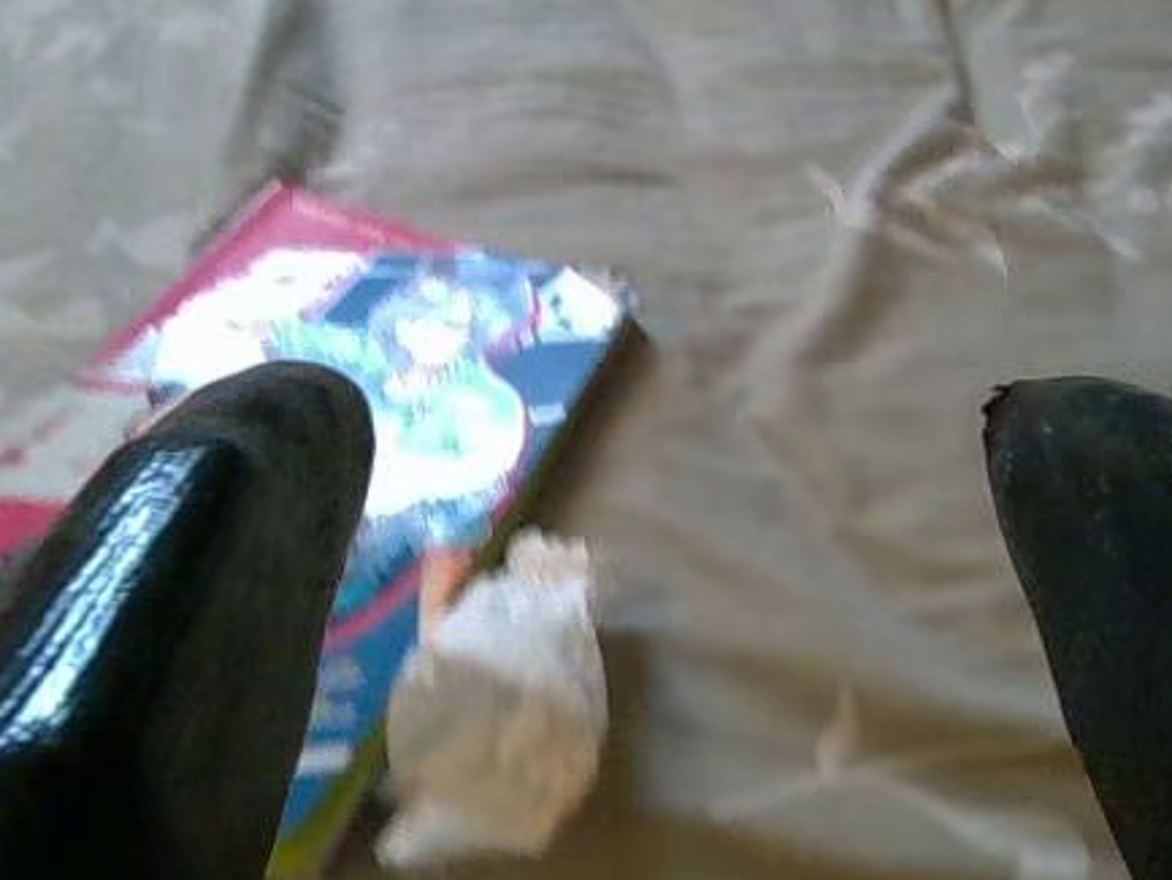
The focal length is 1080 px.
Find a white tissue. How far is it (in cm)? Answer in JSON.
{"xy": [496, 724], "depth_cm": 21.4}
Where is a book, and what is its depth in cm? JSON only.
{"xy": [477, 353], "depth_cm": 30.9}
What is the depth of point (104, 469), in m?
0.07
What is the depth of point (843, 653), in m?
0.27
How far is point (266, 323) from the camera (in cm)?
31.2
